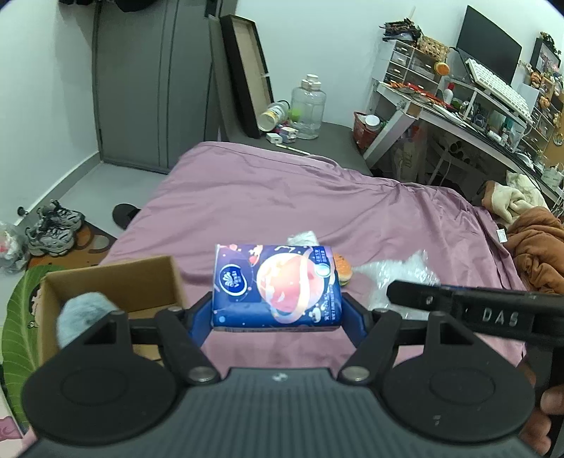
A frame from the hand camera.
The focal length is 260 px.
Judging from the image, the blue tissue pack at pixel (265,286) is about 66 mm long.
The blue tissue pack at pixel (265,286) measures 46 mm across.
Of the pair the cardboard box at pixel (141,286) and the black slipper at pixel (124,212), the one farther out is the black slipper.
